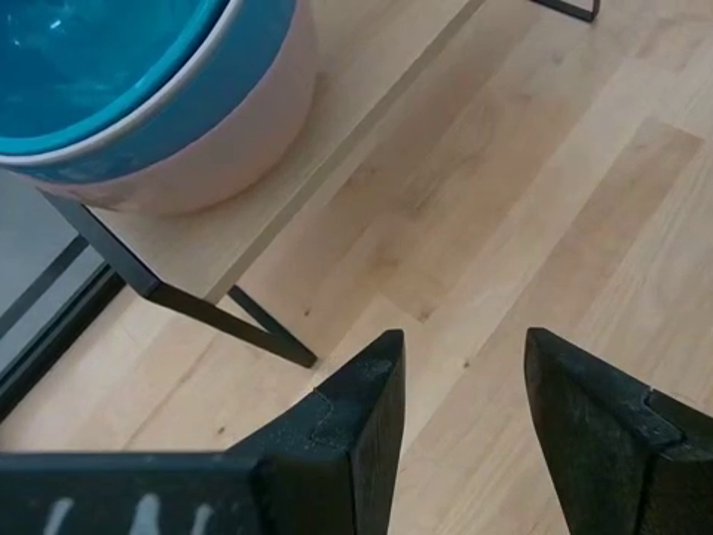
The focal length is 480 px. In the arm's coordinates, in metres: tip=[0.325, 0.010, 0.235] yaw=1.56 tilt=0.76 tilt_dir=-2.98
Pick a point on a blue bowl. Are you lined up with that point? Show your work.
Blue bowl: pixel (58, 61)
Going straight down, the gripper lands at: (501, 436)
Error right in the picture ≈ -0.193 m
Error up in the picture ≈ 0.156 m
Picture right, in the arm's axes = (cos(yaw), sin(yaw)) = (cos(1.56), sin(1.56)) = (0.011, 1.000)
Picture up, in the arm's axes = (-sin(yaw), cos(yaw)) = (-1.000, 0.011)
Move = error right × picture right + error up × picture up = -0.193 × (0.011, 1.000) + 0.156 × (-1.000, 0.011) = (-0.158, -0.191) m
New position = tip + move = (0.325, 0.010) + (-0.158, -0.191) = (0.167, -0.181) m
Length of the move = √((-0.158)² + (-0.191)²) = 0.248 m
Lined up (within 0.02 m)? 0.248 ≥ 0.02, so no
